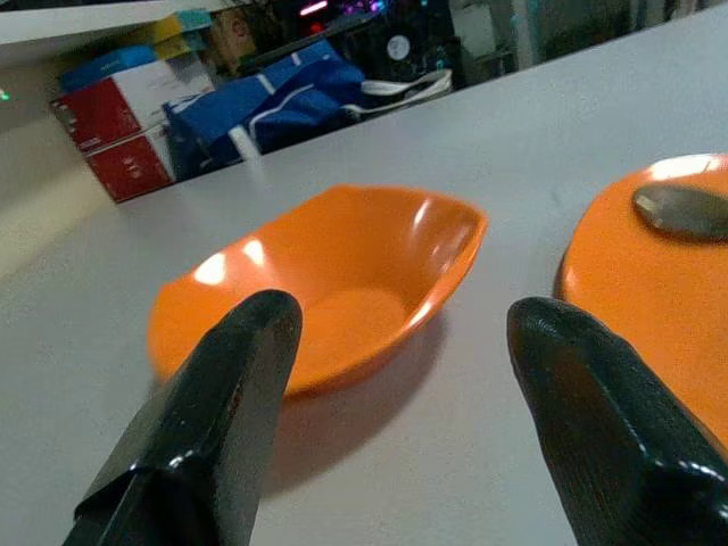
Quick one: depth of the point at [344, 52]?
96.3 cm.
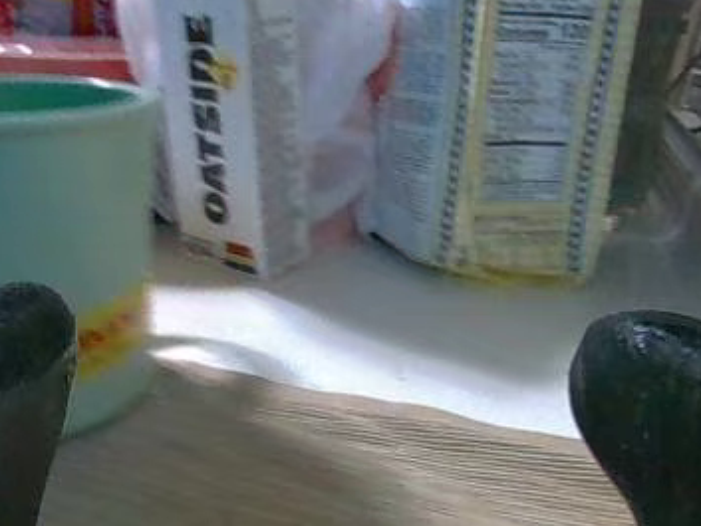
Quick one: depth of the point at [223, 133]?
29.2 cm.
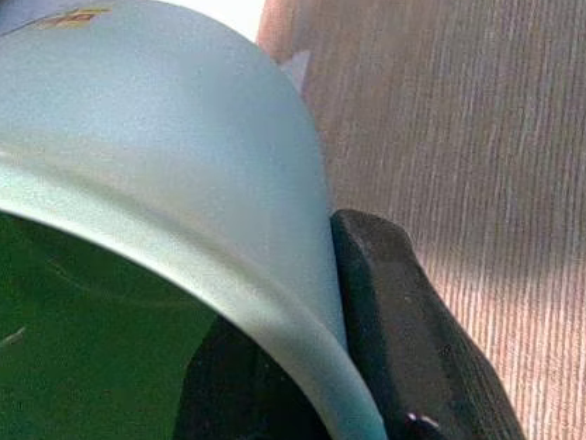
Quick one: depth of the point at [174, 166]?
6.0 cm.
